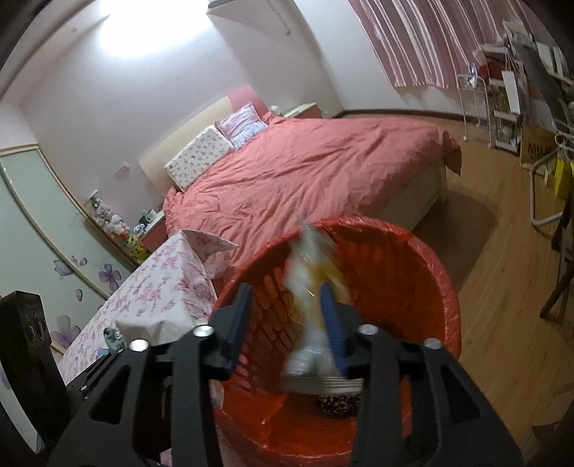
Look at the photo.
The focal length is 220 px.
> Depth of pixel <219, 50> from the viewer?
1.75 metres
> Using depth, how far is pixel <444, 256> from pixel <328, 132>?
0.94 metres
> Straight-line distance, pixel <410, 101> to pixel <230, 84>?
1.97 metres
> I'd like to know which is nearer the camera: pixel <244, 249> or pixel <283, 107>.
pixel <244, 249>
